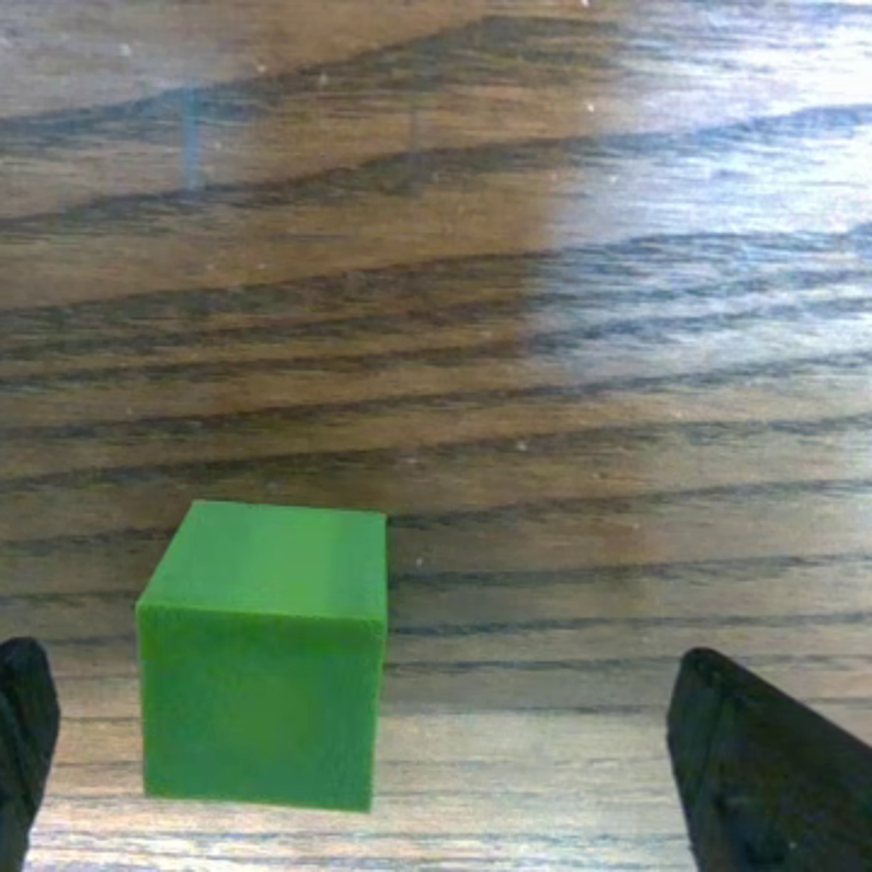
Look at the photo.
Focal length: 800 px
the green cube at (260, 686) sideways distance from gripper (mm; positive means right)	-10
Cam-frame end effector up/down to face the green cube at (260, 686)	up
